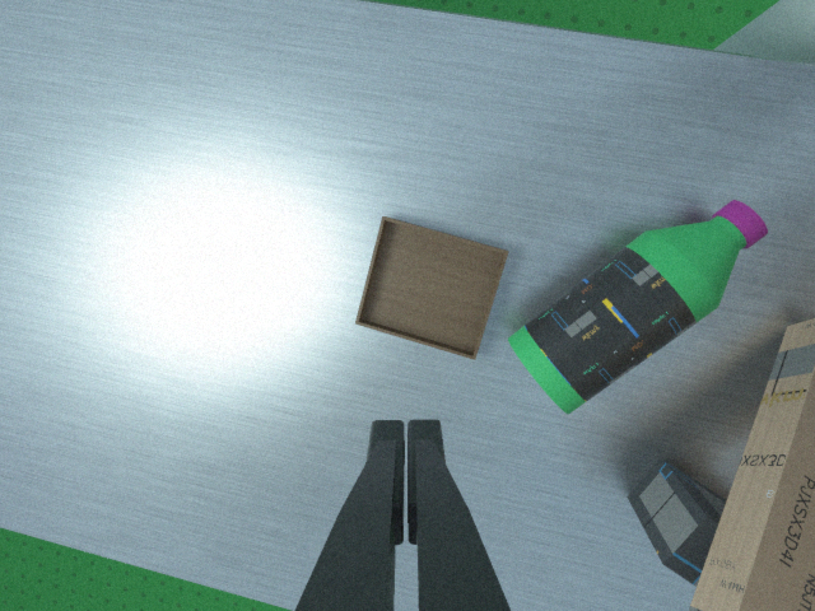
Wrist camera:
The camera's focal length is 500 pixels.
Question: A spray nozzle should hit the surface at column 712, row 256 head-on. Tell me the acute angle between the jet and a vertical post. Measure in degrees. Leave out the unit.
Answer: 32

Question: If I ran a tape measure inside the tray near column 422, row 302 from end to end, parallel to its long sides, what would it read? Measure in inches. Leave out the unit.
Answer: 4

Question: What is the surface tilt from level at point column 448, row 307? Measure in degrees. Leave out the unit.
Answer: 0

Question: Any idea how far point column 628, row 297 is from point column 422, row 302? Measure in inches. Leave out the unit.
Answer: 6

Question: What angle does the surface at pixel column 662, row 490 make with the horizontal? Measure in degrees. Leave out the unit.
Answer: 90

